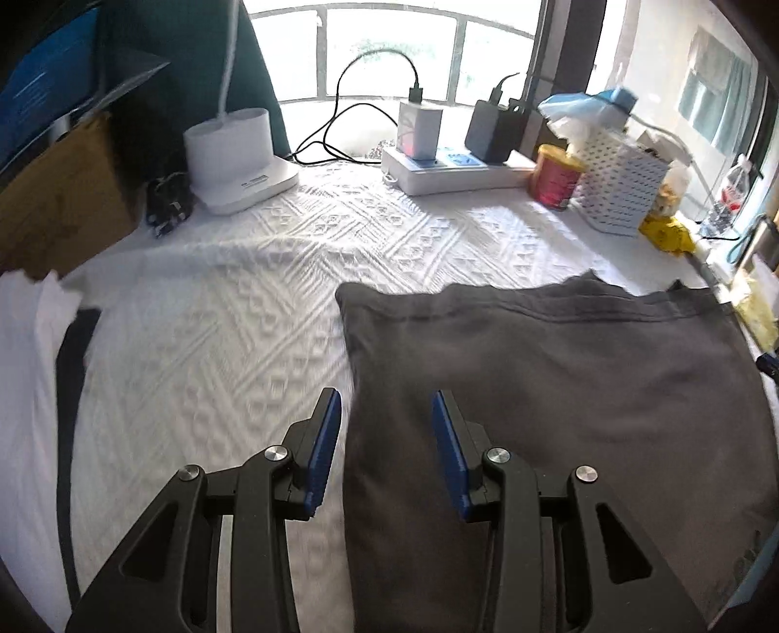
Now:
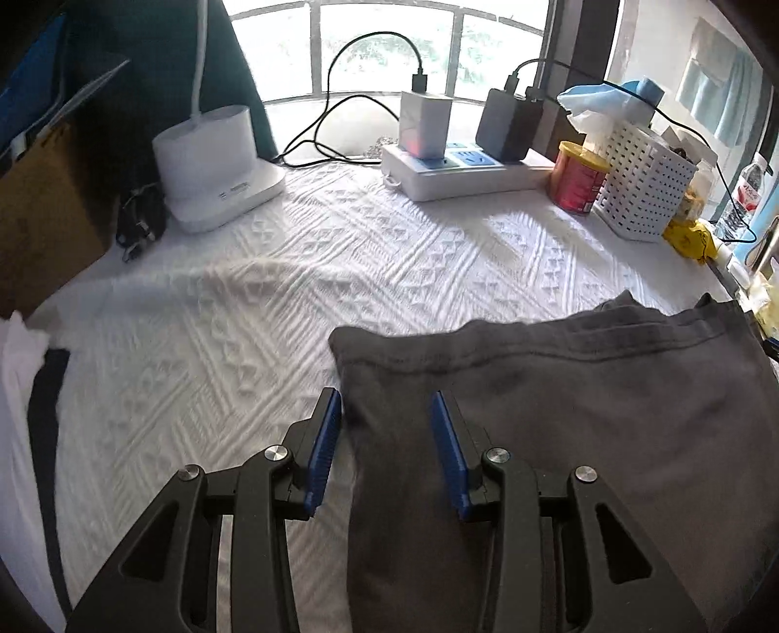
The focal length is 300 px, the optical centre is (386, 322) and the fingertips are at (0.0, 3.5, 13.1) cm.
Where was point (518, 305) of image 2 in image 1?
[491, 277]
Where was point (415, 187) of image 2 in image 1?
[409, 183]
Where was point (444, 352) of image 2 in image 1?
[426, 306]
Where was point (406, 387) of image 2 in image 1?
[395, 328]
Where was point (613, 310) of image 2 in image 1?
[577, 283]
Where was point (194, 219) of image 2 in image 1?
[220, 204]
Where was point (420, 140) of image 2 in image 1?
[415, 144]
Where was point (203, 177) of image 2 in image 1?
[227, 168]
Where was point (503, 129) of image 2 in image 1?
[488, 135]
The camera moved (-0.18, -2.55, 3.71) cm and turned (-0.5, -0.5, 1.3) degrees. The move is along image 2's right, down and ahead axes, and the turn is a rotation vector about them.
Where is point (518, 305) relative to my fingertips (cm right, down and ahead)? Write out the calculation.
Match in image 1: (491, 277)
Lens distortion: small
Without the rotation = (491, 277) rotated by (0.5, 0.5, -1.3) degrees = (493, 272)
Disparity in y = 272 - 305 = -33 px
Pixels from centre = 272 - 322 = -50 px
Depth = (focal length × move down - pixels from centre × move ahead) / disparity = (300 × (-2.55) - (-50) × 3.71) / (-33) = (-765 - (-185.5)) / (-33) = -579.5 / (-33) = 17.6 cm
Right of the camera ≈ 8.2 cm
Down from the camera ≈ -1.1 cm
Offset = (right, down, depth) - fingertips = (8.2, -1.1, 17.6) - (0.0, 3.5, 13.1) = (8.2, -4.6, 4.5) cm
Between the fingers? no
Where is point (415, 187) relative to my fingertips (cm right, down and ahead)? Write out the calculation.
Match in image 1: (409, 183)
Lens distortion: small
Without the rotation = (409, 183) rotated by (0.5, 0.5, -1.3) degrees = (409, 179)
Disparity in y = 179 - 187 = -8 px, too small to triangulate
Depth by eye ≈ 21.4 cm
Right of the camera ≈ 2.2 cm
Down from the camera ≈ -10.4 cm
Offset = (right, down, depth) - fingertips = (2.2, -10.4, 21.4) - (0.0, 3.5, 13.1) = (2.2, -13.9, 8.3) cm
Between the fingers? no
